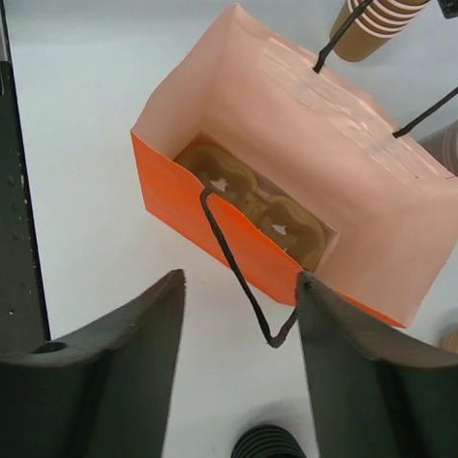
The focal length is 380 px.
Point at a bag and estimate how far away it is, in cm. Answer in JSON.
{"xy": [299, 131], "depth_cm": 32.7}
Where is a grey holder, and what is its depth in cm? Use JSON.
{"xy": [442, 142], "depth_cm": 41.6}
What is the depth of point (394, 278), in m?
0.297
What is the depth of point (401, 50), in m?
0.574
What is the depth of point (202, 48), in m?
0.251
